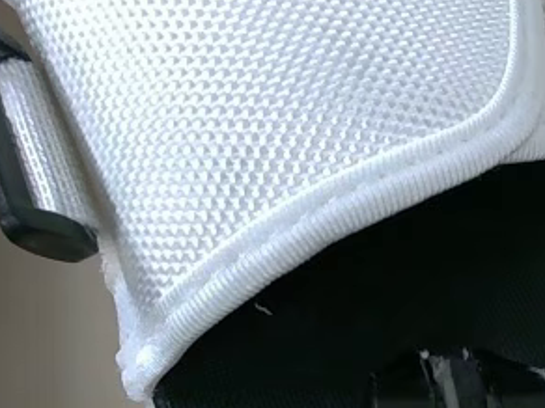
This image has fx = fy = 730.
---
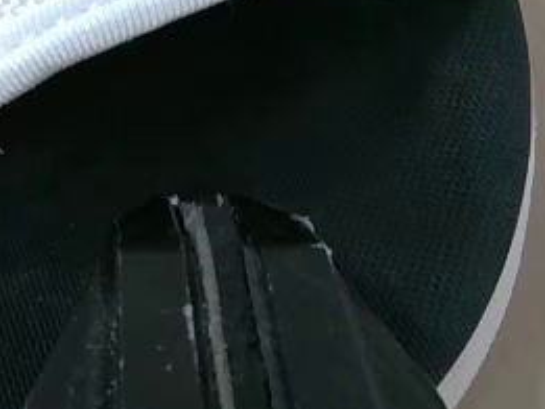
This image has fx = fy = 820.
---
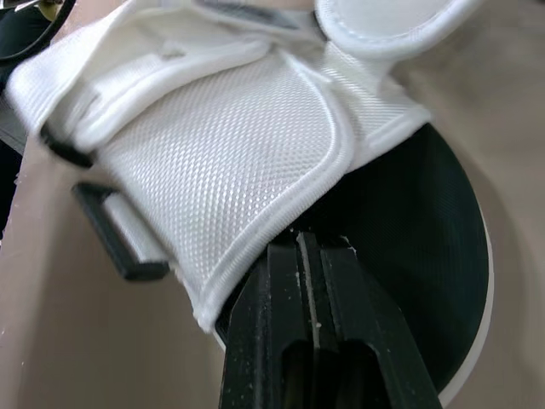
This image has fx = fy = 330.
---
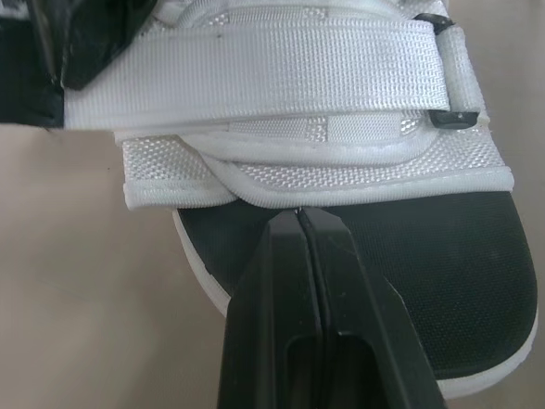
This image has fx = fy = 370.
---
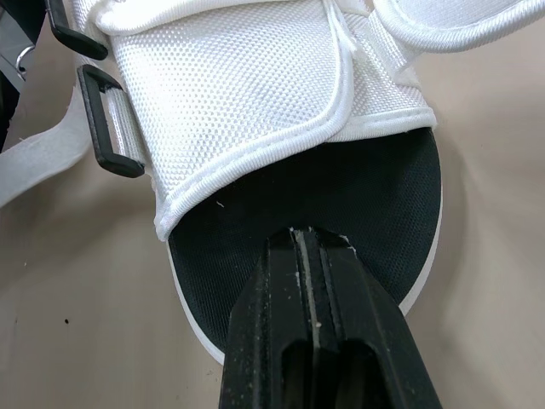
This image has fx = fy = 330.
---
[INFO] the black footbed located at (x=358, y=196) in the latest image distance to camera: 4.4 in
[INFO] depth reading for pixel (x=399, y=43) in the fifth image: 4.1 in
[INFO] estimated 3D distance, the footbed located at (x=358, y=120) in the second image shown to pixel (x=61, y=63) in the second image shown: 1.8 in
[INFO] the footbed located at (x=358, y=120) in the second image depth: 4.6 in
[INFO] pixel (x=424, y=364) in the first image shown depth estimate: 3.0 in
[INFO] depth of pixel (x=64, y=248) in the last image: 5.6 in
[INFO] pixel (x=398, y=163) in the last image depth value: 4.6 in
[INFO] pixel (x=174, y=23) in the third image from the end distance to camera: 4.6 in
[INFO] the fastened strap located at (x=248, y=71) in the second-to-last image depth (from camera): 4.0 in
